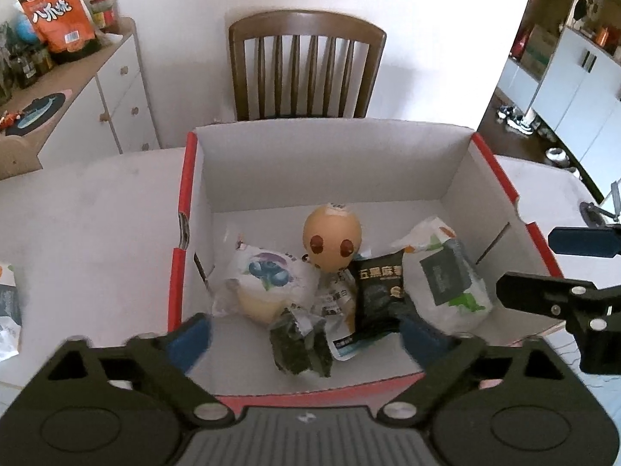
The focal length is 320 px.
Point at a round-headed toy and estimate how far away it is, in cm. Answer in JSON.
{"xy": [331, 239], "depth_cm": 22.9}
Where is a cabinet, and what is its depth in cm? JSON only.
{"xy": [111, 103], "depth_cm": 62.1}
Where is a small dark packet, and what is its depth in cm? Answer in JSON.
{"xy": [300, 346], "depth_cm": 20.1}
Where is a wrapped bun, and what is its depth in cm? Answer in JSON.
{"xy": [266, 285], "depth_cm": 23.7}
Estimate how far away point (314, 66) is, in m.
0.897
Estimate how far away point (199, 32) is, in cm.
76.5
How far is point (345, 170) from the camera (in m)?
0.309
